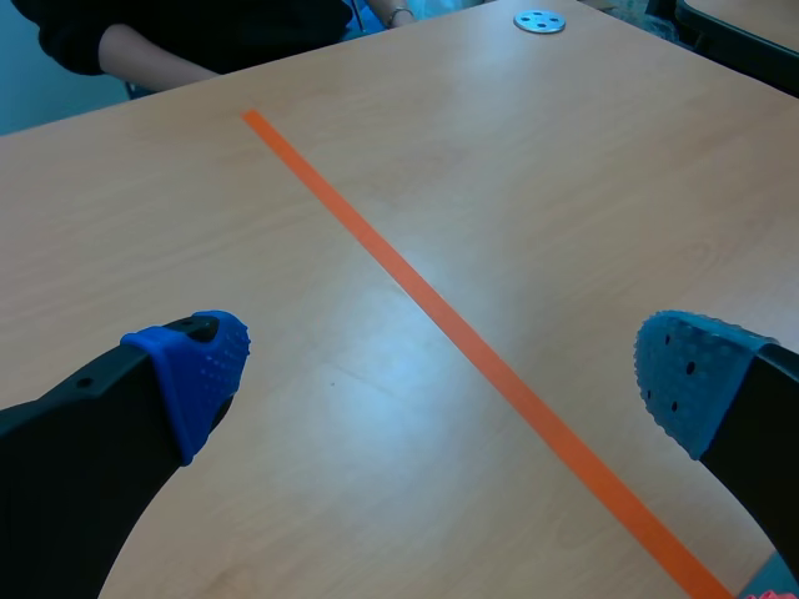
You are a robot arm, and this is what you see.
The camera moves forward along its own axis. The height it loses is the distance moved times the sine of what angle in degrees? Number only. 53
